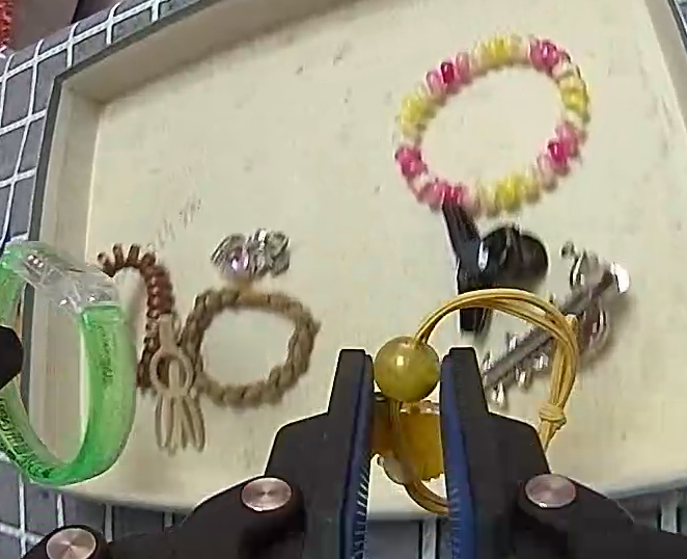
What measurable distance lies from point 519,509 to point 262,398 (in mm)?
174

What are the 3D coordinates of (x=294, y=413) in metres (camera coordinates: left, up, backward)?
(0.019, -0.050, -0.233)

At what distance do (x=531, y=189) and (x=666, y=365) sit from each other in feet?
0.239

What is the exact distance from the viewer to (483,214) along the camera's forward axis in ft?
0.694

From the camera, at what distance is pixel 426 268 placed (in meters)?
0.219

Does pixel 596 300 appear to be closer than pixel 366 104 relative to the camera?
Yes

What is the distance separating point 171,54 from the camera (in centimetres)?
29.5

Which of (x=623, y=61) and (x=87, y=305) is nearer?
(x=87, y=305)

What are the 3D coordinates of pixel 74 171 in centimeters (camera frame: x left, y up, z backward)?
(14.4, 5.4, -31.4)

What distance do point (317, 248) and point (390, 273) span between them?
0.108ft

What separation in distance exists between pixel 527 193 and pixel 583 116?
0.033m

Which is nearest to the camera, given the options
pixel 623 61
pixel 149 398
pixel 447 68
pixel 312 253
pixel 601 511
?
pixel 601 511

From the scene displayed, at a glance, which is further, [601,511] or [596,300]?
[596,300]

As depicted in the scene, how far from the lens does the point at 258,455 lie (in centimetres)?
23.7

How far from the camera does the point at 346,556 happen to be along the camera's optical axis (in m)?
0.074

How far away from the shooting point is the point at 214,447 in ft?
0.813

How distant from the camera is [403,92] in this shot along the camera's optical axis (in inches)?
9.35

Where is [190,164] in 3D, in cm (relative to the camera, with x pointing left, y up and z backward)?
(7.1, 5.1, -28.4)

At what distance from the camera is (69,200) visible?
31.0 cm

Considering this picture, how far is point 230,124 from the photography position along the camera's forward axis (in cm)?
27.7

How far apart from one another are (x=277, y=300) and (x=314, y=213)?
0.036 meters

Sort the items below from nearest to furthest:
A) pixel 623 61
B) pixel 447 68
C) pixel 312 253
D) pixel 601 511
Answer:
pixel 601 511, pixel 623 61, pixel 447 68, pixel 312 253

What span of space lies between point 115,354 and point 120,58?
0.629ft
